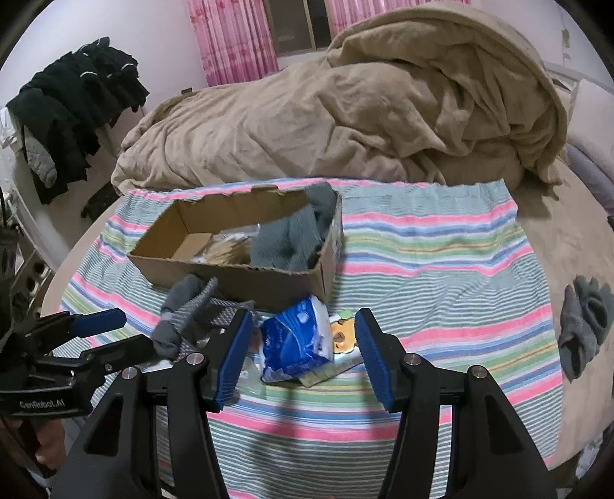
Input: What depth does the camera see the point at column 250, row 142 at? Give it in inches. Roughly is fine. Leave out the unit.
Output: 16
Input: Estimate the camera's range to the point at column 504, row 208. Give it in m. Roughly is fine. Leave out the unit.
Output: 0.25
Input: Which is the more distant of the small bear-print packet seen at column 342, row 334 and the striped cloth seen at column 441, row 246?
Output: striped cloth
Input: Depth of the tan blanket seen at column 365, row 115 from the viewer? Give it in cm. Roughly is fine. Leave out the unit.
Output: 32
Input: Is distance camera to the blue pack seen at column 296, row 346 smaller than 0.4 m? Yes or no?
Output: Yes
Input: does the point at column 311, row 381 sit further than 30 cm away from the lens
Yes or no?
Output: No
